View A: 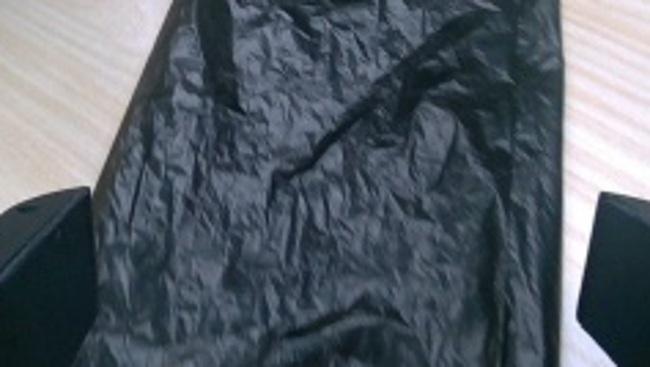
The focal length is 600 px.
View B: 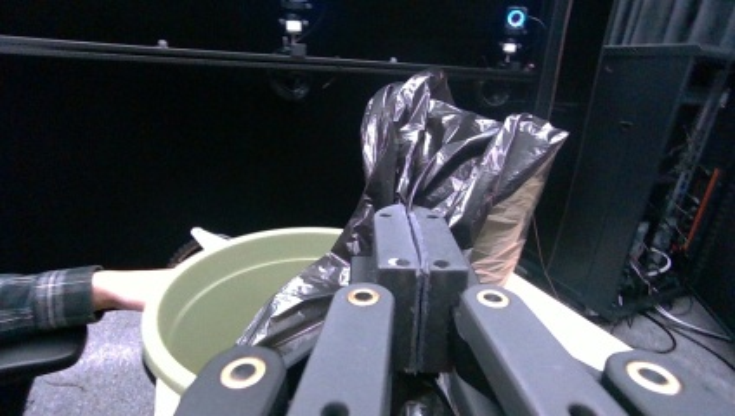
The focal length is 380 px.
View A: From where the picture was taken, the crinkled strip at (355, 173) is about 16 centimetres away.
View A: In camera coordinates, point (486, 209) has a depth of 16 centimetres.
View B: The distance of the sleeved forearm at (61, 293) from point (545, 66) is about 153 centimetres.
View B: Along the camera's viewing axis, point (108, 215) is 114 centimetres out.
